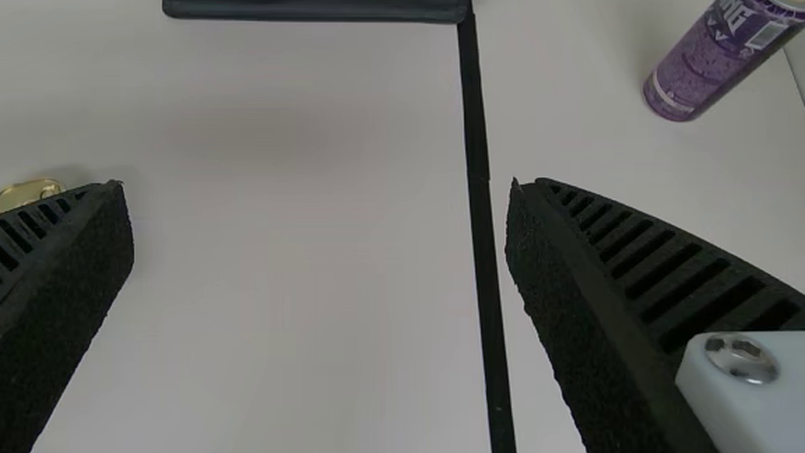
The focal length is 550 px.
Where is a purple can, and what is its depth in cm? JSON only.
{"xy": [714, 58], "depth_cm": 41.6}
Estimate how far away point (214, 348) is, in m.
0.41
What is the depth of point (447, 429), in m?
0.39
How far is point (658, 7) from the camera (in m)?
0.55
